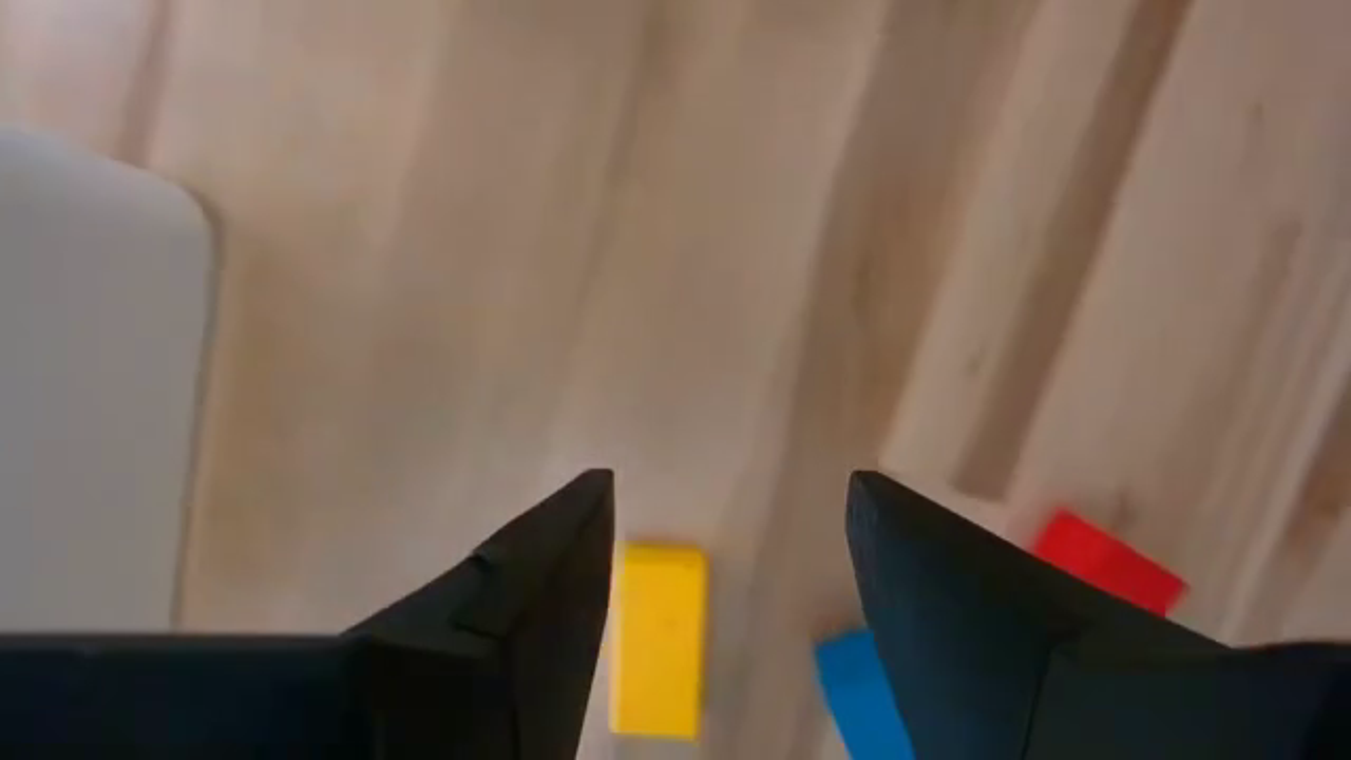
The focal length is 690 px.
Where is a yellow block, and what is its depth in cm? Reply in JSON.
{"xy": [663, 571], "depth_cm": 22.2}
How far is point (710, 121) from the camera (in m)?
0.219
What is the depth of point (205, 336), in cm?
23.5
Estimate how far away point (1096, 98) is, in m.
0.212
